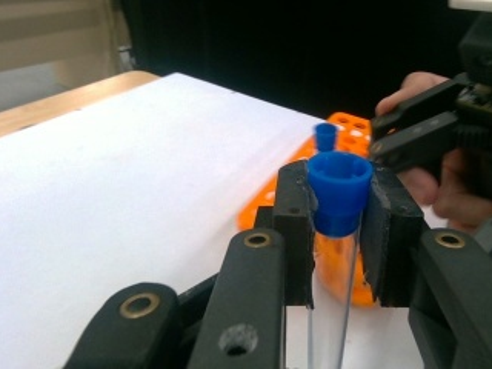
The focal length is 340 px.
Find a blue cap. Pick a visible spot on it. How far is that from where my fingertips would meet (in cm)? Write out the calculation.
Where the fingertips would meet: at (327, 190), depth ≈ 11.2 cm
Blue cap: at (340, 171), depth ≈ 10.8 cm
Forward = object depth - fingertip depth = 10.8 - 11.2 = -0.4 cm
Right of the fingertips ≈ 0.4 cm
Down from the fingertips ≈ -0.6 cm
Distance = √(forward² + right² + down²) = √((-0.4)² + 0.4² + (-0.6)²) = 0.8 cm
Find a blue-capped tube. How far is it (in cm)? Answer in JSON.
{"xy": [335, 243], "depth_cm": 10.0}
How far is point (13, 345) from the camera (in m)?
0.214
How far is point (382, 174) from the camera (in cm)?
10.1
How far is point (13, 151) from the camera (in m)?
0.370
